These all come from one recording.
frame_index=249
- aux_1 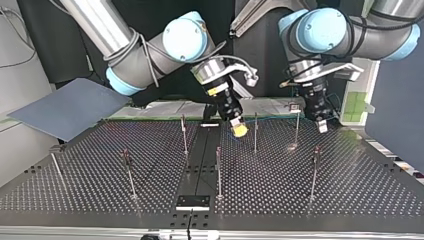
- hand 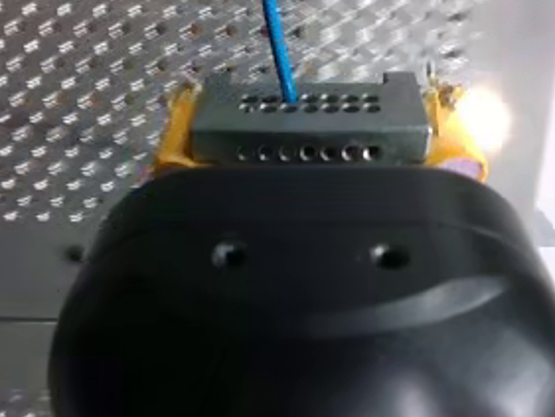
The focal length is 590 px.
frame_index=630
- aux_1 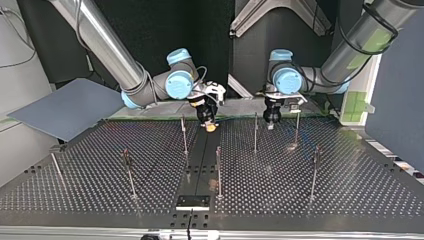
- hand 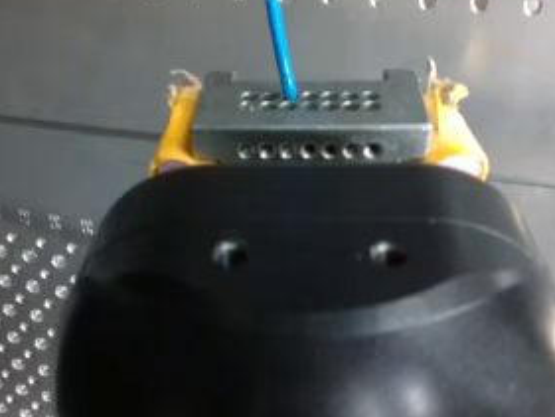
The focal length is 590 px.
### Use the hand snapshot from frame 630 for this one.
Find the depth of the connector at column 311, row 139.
11.9 cm.

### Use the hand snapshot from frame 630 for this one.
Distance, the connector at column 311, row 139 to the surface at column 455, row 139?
3.1 cm.

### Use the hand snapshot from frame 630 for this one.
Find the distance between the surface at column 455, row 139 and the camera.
12.5 cm.

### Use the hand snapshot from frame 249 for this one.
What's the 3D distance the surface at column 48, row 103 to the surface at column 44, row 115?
0.8 cm.

